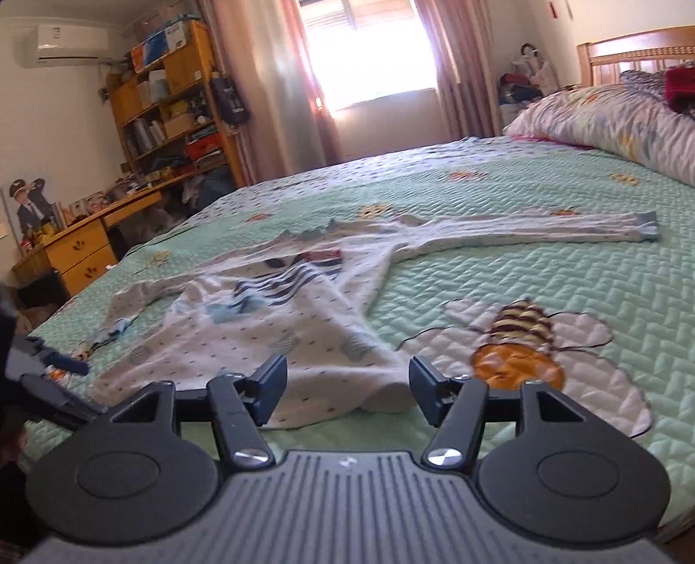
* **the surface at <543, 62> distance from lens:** 171 centimeters.
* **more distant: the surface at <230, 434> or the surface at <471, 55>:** The surface at <471, 55>.
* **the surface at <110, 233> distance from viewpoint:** 158 centimeters.
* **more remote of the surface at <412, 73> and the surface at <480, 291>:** The surface at <412, 73>.
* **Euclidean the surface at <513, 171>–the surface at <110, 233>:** 202 centimeters.
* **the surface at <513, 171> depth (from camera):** 72 centimeters.
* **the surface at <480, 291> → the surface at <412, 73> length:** 262 centimeters.
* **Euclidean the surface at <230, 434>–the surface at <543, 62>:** 277 centimeters.
